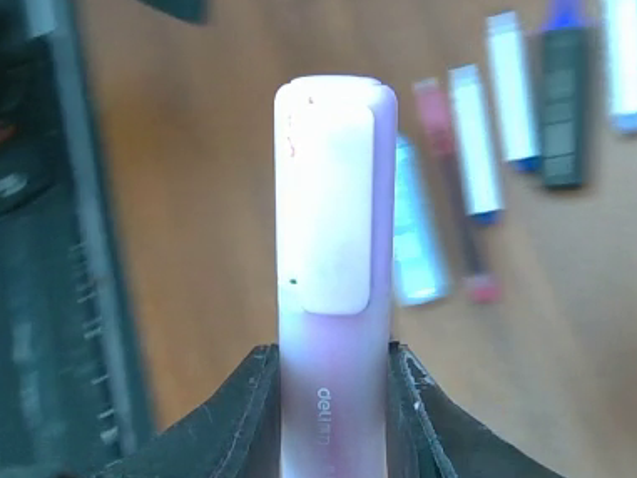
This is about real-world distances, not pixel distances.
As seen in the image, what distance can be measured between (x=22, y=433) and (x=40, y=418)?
2.0 cm

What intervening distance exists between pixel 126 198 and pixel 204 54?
0.11 metres

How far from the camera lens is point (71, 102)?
1.629 feet

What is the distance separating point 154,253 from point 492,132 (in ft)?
0.74

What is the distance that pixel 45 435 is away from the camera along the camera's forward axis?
0.44 m

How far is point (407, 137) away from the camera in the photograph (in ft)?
1.15

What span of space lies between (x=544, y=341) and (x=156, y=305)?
0.24m

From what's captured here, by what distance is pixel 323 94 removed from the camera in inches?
4.74

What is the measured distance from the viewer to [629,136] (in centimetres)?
29.3

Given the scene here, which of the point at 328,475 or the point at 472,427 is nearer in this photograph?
the point at 472,427

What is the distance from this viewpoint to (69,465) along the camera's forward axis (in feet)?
1.38

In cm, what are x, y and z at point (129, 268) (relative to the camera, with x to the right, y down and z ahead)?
(-12.3, 1.9, 43.4)

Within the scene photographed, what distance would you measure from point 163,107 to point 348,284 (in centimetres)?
35.1

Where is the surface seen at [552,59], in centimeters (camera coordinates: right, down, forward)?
(10.8, -8.2, 30.3)

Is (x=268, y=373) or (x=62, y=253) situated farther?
(x=62, y=253)

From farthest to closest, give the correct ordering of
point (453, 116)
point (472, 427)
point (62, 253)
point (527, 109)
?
point (62, 253) > point (453, 116) > point (527, 109) > point (472, 427)

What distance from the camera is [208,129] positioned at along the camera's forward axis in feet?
1.39

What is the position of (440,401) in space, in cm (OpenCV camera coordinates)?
(2.0, 2.7, 10.5)

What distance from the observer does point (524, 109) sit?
12.33 inches

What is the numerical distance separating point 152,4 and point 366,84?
15.1 cm

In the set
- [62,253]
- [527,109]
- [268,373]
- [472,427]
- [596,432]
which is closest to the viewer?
[472,427]

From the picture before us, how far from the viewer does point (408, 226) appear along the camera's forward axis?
1.060ft

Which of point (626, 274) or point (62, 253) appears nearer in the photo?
point (626, 274)
